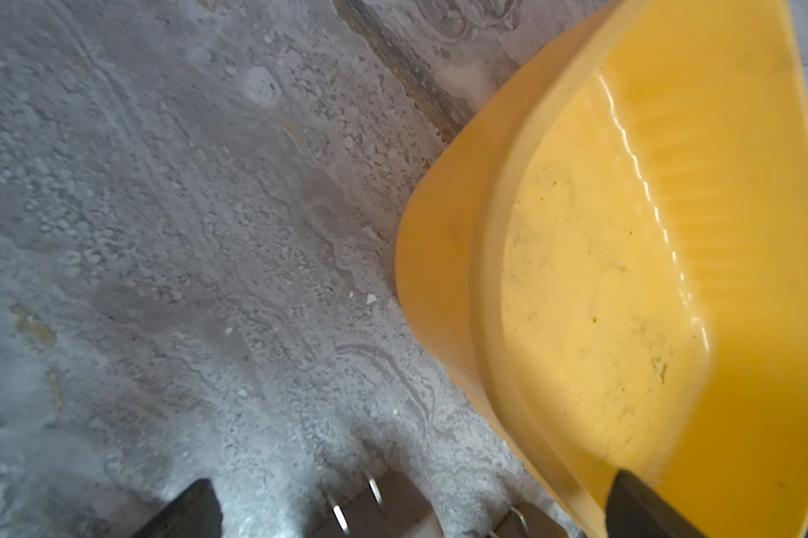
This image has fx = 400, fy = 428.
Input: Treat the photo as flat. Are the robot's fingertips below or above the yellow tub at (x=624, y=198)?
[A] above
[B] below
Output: [B]
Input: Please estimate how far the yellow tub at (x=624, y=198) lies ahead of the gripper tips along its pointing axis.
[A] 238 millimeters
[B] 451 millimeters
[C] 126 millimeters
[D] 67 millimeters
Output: [C]
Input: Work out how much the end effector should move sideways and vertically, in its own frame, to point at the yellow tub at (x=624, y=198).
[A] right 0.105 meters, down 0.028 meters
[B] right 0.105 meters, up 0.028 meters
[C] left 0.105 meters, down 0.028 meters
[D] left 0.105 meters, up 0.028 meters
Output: [B]
